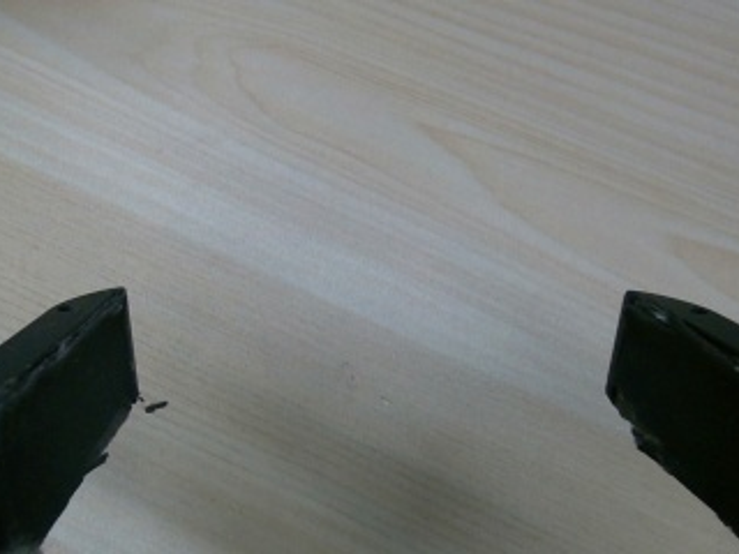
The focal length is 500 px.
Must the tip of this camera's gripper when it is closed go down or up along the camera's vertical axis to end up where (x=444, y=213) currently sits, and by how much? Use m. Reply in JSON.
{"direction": "up", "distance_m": 0.026}

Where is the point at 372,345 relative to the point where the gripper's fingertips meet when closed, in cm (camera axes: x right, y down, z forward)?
(0.2, 1.2, 2.5)

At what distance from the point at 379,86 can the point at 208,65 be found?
0.06 metres

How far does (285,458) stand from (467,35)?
0.521 ft

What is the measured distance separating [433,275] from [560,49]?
4.22 inches

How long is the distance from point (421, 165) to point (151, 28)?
0.11 metres

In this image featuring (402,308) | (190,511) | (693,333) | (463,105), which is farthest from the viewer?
(463,105)

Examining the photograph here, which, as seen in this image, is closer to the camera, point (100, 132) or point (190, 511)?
point (190, 511)

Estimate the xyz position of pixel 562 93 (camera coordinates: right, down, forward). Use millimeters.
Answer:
(68, -65, 183)

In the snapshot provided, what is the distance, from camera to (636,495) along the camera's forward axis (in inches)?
5.25

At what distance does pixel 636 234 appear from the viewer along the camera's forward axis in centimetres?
16.5

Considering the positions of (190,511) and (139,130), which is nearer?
(190,511)

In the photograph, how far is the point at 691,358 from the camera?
0.247ft

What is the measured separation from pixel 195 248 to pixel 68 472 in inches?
3.32

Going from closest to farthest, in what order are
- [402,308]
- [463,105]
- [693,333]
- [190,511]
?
[693,333]
[190,511]
[402,308]
[463,105]

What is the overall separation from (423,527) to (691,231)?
125mm

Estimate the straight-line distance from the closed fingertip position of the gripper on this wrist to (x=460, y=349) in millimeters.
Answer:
41

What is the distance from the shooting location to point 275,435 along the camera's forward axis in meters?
0.13

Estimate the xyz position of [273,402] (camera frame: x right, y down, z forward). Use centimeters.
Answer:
(-2.5, 3.3, 12.8)

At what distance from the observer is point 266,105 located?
0.16m

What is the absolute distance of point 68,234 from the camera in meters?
0.14

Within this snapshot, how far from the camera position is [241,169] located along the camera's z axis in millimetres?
153

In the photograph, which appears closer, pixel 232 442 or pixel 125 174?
pixel 232 442

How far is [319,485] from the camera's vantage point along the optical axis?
0.12 m

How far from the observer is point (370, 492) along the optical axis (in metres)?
0.12

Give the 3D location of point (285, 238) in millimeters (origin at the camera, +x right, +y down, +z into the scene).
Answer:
(-25, -11, 147)

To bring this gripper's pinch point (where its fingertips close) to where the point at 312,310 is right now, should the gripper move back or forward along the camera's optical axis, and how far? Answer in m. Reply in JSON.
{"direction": "forward", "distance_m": 0.027}
